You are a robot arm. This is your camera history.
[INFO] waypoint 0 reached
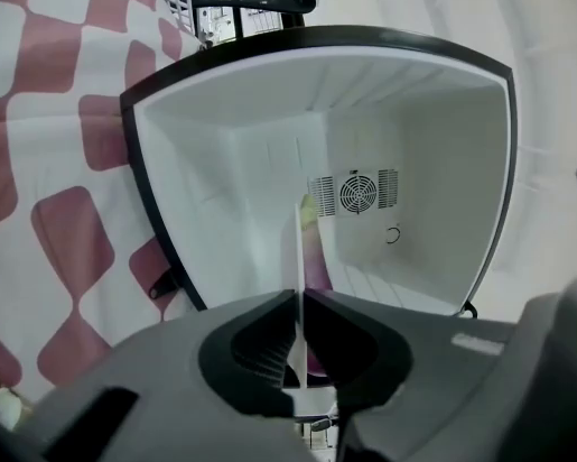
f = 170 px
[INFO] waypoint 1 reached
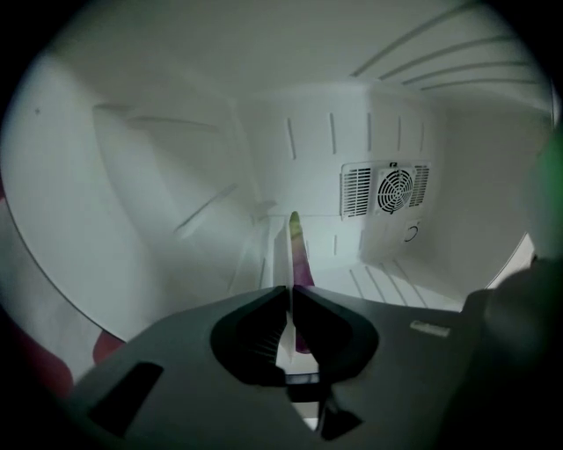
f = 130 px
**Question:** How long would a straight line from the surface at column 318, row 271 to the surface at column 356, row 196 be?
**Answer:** 0.195 m

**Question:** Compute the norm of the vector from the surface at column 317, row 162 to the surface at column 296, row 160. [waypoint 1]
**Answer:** 0.033 m

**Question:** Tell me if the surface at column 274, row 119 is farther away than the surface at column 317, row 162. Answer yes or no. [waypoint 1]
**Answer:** No

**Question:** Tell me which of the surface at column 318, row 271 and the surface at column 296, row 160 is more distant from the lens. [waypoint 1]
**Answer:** The surface at column 318, row 271

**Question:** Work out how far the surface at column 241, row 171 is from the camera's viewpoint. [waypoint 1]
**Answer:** 0.169 m

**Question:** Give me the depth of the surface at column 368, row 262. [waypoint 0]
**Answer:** 0.412 m

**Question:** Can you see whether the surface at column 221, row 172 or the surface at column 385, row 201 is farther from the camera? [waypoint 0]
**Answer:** The surface at column 385, row 201

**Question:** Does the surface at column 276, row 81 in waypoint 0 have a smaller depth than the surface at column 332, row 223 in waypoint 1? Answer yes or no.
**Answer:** Yes

